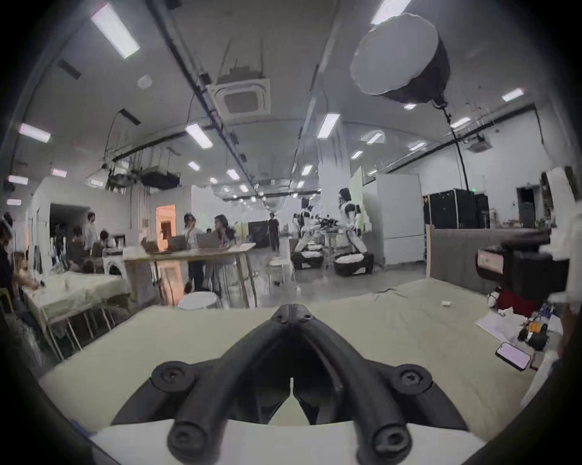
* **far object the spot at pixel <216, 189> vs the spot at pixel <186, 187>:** the spot at pixel <216, 189>
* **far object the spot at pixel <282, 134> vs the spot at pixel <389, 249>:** the spot at pixel <282, 134>
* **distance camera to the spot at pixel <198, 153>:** 687 centimetres
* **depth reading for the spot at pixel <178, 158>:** 709 centimetres
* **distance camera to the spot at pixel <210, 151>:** 686 centimetres
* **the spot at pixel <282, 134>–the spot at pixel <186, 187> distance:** 451 centimetres
